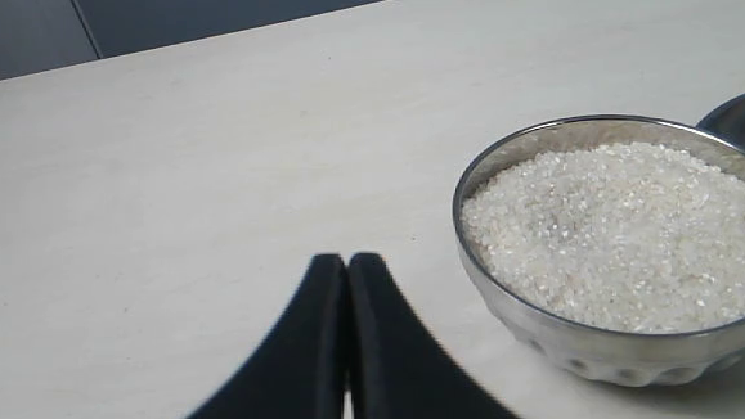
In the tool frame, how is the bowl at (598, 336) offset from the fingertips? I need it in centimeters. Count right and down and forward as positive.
+9.0, +7.4, +8.5

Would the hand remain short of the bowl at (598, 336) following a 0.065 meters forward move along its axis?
Yes

